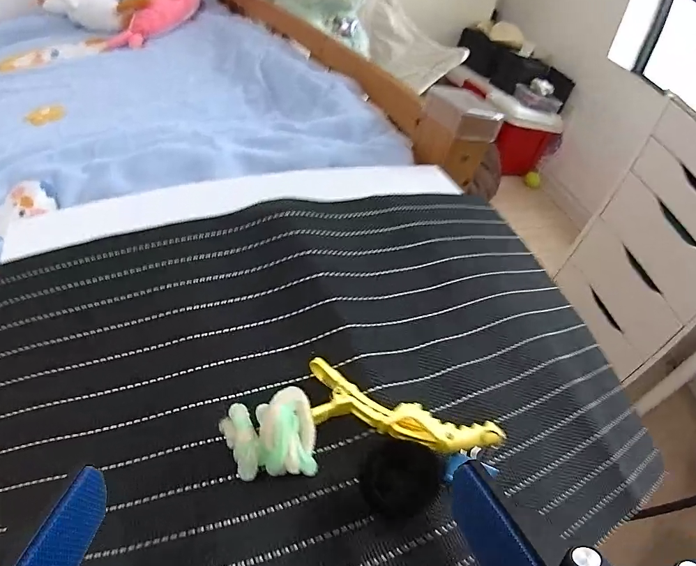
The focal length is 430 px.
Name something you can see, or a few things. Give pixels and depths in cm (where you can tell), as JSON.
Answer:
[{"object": "counter", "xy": [148, 367], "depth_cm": 20.0}, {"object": "small blue binder clip", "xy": [457, 465]}]

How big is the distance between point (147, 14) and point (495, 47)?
3.790 feet

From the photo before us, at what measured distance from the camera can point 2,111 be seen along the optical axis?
49.7 centimetres

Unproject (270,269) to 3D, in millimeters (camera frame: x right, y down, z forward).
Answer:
(-48, -9, 265)

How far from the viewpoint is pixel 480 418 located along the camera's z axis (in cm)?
23.0

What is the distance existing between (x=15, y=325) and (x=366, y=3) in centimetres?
136.9

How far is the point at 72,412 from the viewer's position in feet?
0.56

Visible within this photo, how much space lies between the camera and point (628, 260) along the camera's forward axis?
0.85m

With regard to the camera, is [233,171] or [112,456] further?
[233,171]

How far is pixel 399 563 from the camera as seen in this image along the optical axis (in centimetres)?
16.4

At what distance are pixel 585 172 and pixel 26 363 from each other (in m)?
1.73

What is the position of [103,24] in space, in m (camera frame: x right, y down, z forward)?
(-0.552, -0.673, 0.793)

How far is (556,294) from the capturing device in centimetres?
33.5

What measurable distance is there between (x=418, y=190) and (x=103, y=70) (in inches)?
25.49

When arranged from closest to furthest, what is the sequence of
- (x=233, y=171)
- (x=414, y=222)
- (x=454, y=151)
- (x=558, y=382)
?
(x=558, y=382) → (x=414, y=222) → (x=233, y=171) → (x=454, y=151)

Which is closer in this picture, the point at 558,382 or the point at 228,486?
the point at 228,486

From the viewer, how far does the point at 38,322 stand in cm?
20.0

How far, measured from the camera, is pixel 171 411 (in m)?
0.19
